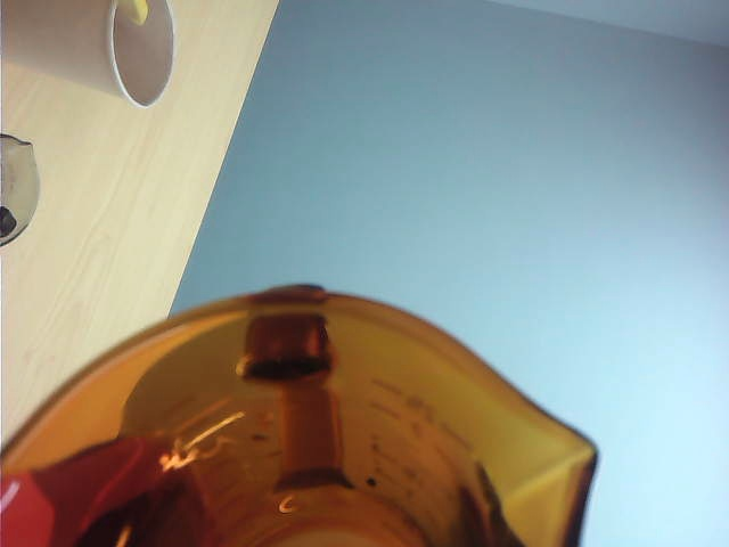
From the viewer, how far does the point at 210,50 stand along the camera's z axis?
0.62m

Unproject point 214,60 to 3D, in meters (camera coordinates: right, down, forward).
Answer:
(-0.193, -0.261, 0.643)

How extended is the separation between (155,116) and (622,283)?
0.62m

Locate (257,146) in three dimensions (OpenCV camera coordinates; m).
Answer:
(-0.168, -0.187, 0.773)

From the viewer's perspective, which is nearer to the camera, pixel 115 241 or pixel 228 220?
pixel 115 241

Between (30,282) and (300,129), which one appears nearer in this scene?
(30,282)

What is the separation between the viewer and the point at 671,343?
0.69m

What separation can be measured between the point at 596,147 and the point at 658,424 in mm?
393

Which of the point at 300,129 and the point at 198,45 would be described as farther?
the point at 300,129

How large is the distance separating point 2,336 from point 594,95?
0.80 metres

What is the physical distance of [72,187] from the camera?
421 mm

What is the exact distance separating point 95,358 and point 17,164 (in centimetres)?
27.6

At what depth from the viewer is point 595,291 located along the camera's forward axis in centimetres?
71.2

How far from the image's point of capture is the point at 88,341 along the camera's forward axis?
1.614 feet

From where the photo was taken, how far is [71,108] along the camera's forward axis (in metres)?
0.40

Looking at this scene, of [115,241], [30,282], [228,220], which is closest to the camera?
[30,282]

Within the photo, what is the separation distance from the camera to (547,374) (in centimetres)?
69.3

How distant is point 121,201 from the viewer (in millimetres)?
498

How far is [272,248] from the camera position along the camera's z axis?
2.384 feet

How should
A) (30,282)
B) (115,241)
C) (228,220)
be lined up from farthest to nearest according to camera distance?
(228,220), (115,241), (30,282)

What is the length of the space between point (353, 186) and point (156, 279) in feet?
0.98

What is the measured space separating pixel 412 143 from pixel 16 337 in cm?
55.9

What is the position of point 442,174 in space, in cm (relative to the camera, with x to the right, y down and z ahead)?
(10.5, -14.2, 75.9)
